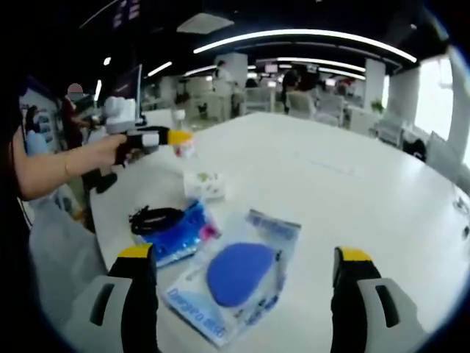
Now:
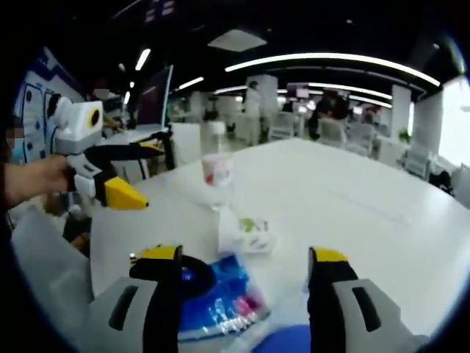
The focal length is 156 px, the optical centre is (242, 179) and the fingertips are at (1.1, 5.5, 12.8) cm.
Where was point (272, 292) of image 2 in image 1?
[224, 223]
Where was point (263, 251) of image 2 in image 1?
[218, 196]
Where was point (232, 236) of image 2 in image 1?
[193, 185]
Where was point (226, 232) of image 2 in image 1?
[188, 183]
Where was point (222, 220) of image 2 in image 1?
[186, 179]
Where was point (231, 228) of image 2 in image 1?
[192, 180]
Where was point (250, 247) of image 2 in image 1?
[206, 192]
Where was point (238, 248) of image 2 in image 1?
[199, 195]
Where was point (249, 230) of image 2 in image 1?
[204, 180]
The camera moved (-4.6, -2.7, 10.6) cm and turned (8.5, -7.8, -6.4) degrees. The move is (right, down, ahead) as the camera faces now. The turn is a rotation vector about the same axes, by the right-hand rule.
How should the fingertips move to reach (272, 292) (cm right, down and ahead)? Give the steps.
Same point in image 1: (224, 223)
Lens distortion: too large to triangulate
Estimated depth: about 16.0 cm
Right of the camera: about 3.8 cm
Down from the camera: about 14.6 cm
From the fingertips = (right, down, depth) - fingertips = (3.8, 14.6, 16.0) - (1.1, 5.5, 12.8) = (2.7, 9.1, 3.2) cm
Between the fingers? no
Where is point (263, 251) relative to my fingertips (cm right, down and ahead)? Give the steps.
Same point in image 1: (218, 196)
Lens distortion: too large to triangulate
Estimated depth: about 21.1 cm
Right of the camera: about 3.0 cm
Down from the camera: about 10.7 cm
From the fingertips = (right, down, depth) - fingertips = (3.0, 10.7, 21.1) - (1.1, 5.5, 12.8) = (1.9, 5.2, 8.3) cm
Between the fingers? no
